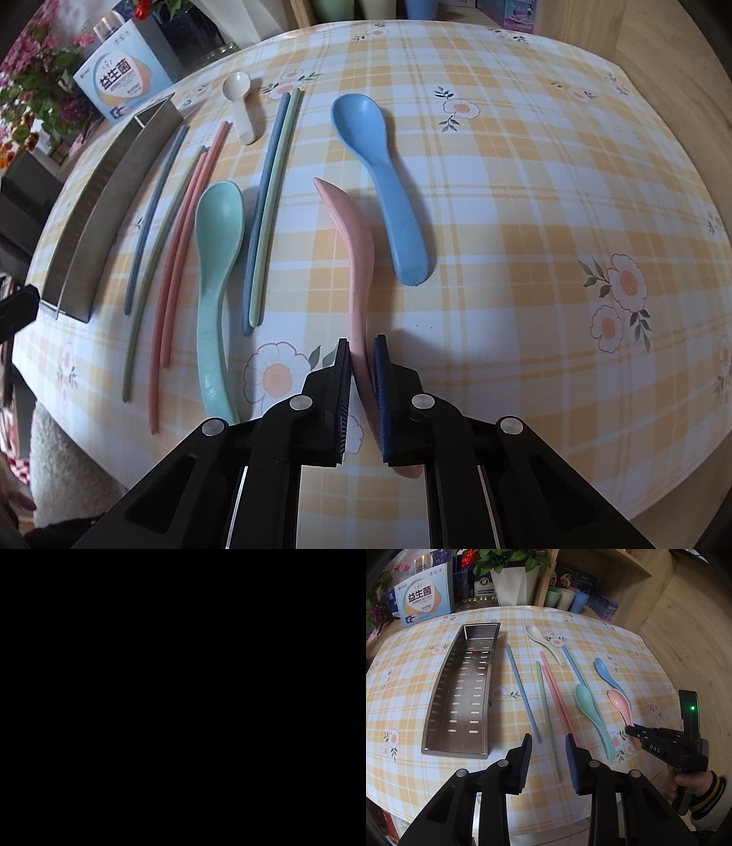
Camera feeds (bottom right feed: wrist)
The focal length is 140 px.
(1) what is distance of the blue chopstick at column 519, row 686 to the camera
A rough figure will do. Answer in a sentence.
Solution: The blue chopstick at column 519, row 686 has a depth from the camera of 247 mm.
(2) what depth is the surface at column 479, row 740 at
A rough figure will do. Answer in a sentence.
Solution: Looking through the camera, the surface at column 479, row 740 is about 185 mm away.
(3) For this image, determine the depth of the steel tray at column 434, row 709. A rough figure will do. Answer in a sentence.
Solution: From the viewpoint of this photo, the steel tray at column 434, row 709 is 159 mm away.
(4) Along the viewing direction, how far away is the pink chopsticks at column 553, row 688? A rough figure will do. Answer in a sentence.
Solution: Looking through the camera, the pink chopsticks at column 553, row 688 are about 262 mm away.
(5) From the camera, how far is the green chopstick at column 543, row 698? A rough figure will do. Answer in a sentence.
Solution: The z-distance from the camera to the green chopstick at column 543, row 698 is 246 mm.
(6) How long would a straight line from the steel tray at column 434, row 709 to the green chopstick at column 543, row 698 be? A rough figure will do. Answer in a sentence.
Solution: The real-world distance between the steel tray at column 434, row 709 and the green chopstick at column 543, row 698 is approximately 183 mm.
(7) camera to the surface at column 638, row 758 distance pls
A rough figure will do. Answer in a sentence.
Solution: The z-distance from the camera to the surface at column 638, row 758 is 226 mm.
